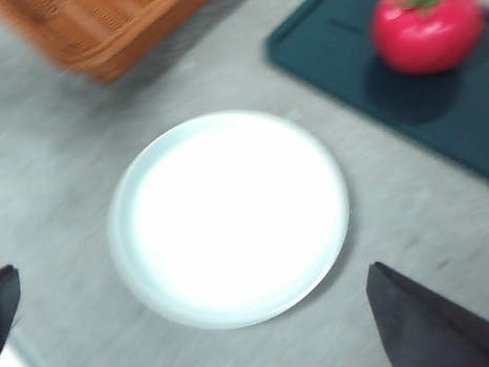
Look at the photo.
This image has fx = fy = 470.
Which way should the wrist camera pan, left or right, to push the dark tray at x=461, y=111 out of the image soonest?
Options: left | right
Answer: left
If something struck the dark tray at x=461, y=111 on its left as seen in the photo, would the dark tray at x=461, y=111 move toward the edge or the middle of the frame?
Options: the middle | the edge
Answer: the edge
